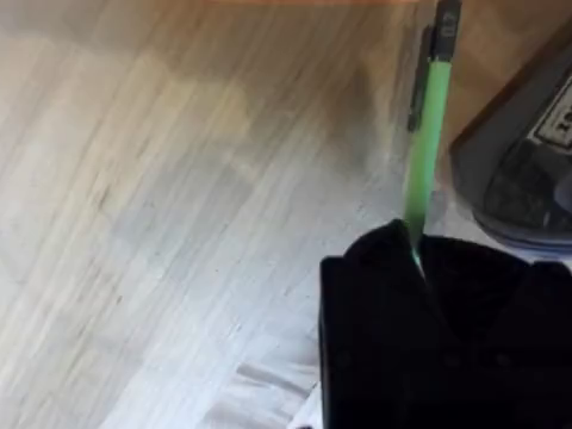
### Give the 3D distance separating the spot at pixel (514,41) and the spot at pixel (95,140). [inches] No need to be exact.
8in

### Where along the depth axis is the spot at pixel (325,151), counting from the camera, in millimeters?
209mm

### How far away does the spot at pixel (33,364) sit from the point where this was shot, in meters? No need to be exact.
0.22m

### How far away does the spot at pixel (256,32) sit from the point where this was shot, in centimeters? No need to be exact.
19cm

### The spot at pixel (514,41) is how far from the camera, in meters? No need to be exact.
0.21m

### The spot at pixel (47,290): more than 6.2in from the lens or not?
yes

